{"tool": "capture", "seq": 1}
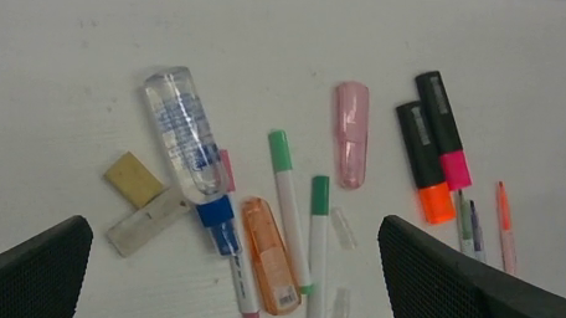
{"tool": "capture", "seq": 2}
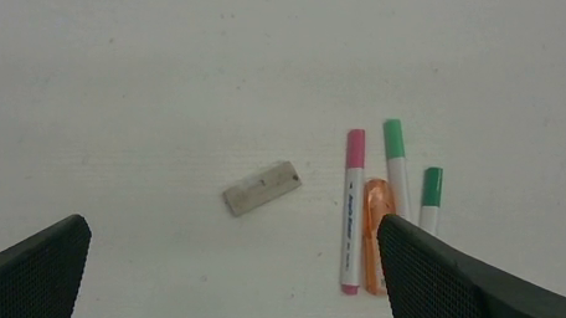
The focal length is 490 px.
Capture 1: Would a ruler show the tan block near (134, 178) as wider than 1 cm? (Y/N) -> Y
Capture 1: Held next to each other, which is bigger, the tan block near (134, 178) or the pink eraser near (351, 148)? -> the pink eraser
